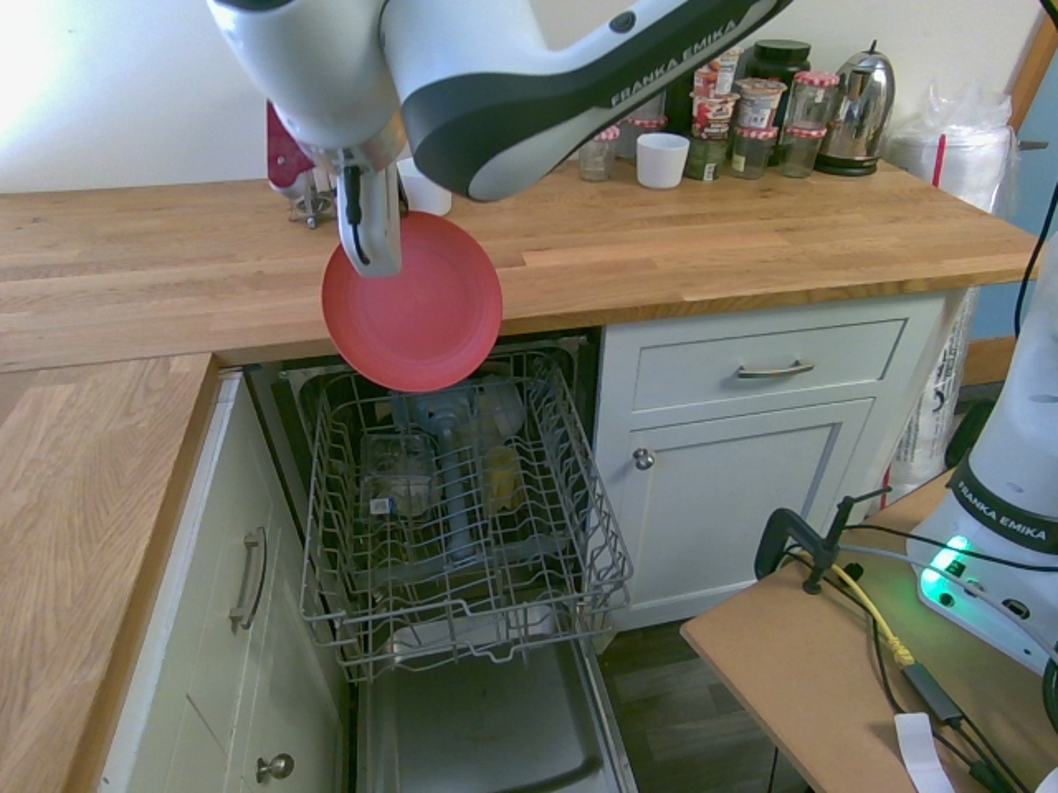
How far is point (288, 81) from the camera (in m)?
0.377
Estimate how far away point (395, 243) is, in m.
0.560
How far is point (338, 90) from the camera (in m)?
0.393
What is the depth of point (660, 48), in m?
0.359
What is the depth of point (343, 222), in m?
0.502
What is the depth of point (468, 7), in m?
0.363
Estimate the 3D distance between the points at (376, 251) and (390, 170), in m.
0.084
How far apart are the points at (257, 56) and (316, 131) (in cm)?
7.9
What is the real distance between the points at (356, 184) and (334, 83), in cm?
10.6
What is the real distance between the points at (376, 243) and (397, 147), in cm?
7.4
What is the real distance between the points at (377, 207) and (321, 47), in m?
0.153
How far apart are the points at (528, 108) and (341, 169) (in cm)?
19.0
